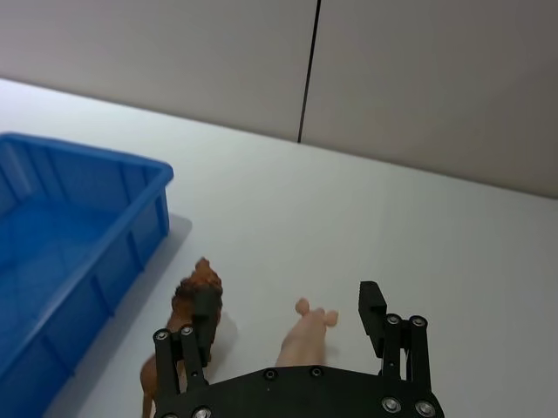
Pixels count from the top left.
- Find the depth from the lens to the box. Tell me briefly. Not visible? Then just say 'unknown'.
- Maybe 12.5 in.
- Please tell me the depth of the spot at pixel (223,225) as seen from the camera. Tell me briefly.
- It's 14.2 in away.
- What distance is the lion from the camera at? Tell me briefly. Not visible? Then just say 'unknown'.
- 8.6 in, roughly.
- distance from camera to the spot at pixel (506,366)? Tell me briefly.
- About 10.4 in.
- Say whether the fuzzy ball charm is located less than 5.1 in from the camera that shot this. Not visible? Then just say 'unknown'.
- unknown
